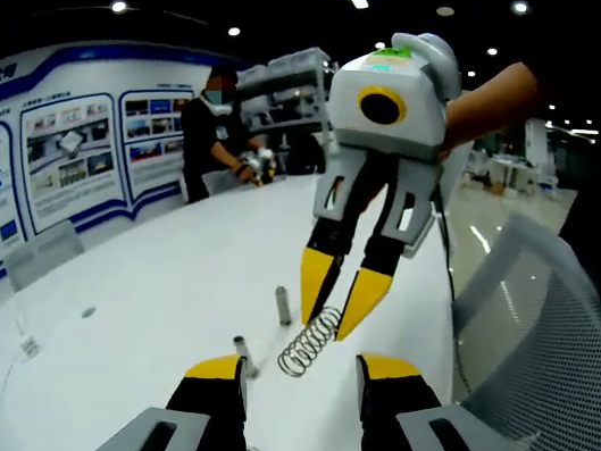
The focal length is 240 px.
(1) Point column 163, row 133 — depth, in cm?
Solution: Around 207.3 centimeters
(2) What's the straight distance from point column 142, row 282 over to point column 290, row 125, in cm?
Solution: Around 213.3 centimeters
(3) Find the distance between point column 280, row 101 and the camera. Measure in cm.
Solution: Around 340.2 centimeters
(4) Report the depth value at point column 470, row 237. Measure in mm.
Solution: Around 2046 millimeters
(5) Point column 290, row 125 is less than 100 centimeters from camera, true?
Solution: No
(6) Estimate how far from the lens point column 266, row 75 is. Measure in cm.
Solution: Around 227.0 centimeters
